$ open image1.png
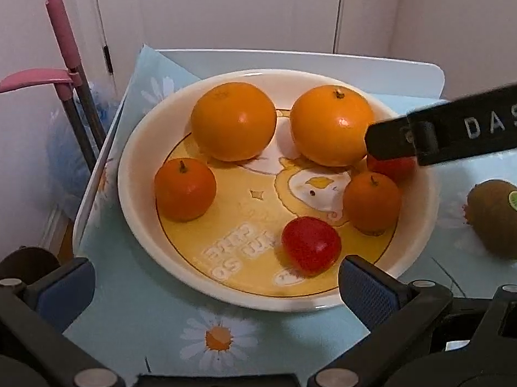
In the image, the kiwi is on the right.
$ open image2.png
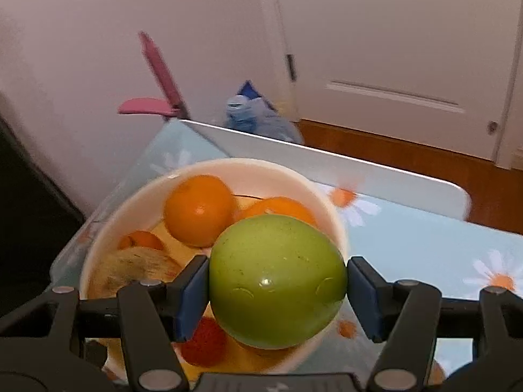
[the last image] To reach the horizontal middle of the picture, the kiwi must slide right.
